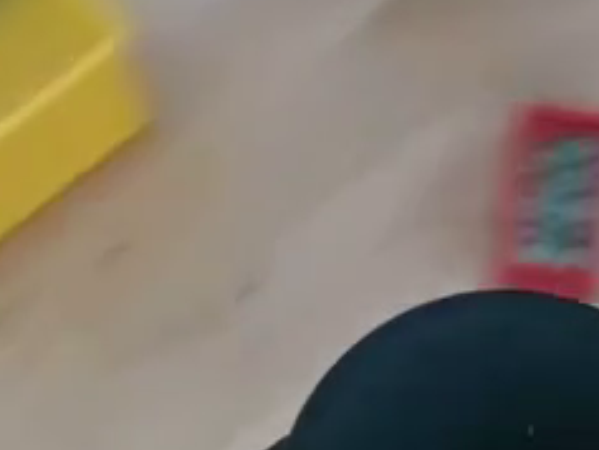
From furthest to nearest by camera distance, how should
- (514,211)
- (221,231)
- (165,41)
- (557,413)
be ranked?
(165,41), (221,231), (514,211), (557,413)

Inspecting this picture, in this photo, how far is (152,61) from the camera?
323 millimetres

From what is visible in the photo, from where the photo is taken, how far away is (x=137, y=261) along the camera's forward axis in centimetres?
29.4

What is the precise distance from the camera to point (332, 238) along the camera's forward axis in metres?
0.280

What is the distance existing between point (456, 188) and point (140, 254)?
0.367 ft

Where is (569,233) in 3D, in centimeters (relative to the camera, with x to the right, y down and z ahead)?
(8.4, 0.3, 24.8)

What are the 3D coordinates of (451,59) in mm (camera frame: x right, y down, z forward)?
(54, -58, 295)

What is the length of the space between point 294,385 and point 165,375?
4.4cm

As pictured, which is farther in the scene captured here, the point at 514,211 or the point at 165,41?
the point at 165,41

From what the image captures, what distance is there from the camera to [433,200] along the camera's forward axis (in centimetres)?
27.7

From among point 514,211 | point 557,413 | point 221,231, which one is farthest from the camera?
point 221,231

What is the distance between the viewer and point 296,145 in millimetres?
296

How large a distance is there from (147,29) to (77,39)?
28mm

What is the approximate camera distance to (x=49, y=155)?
285 mm

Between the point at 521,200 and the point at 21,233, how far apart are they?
177mm

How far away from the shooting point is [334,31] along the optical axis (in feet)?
1.016

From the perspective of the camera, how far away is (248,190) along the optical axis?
0.294 meters

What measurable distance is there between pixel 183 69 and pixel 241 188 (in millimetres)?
55

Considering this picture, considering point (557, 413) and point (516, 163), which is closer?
point (557, 413)

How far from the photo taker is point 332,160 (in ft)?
0.954

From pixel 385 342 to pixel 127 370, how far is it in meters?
0.210

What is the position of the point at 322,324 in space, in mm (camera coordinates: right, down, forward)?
(8, 33, 270)

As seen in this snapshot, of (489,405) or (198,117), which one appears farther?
(198,117)
